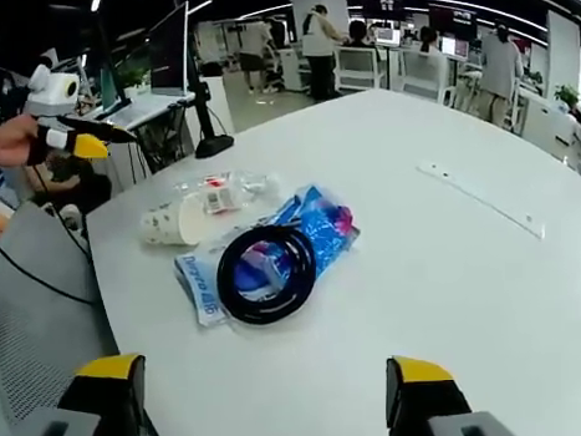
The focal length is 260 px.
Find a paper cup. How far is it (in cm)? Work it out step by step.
Location: (178, 223)
Endpoints: (173, 202), (173, 243)
Apparent size = 243 - 202 = 41 px
True size ≈ 5.7 cm
Distance from the camera = focal length × true size / apparent size = 260 × 5.7 / 41 = 36.1 cm
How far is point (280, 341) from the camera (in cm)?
25.0
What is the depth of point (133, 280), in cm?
34.5
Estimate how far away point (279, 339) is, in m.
0.251
